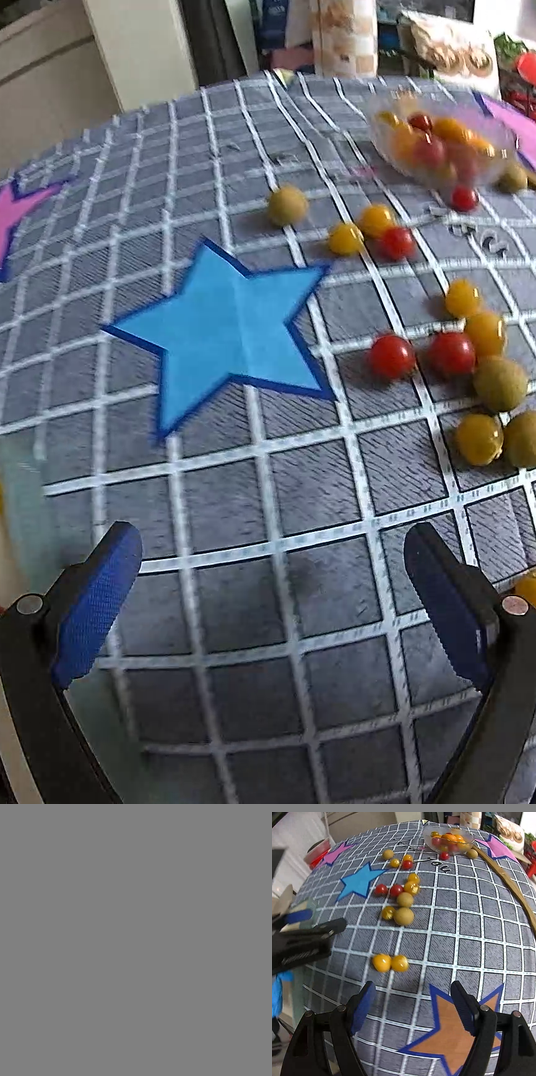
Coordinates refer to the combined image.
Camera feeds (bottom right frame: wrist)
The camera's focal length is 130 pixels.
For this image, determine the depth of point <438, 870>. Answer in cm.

~21.0 centimeters

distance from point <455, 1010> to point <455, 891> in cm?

~18.2 centimeters

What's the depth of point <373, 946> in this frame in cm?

~17.8 centimeters

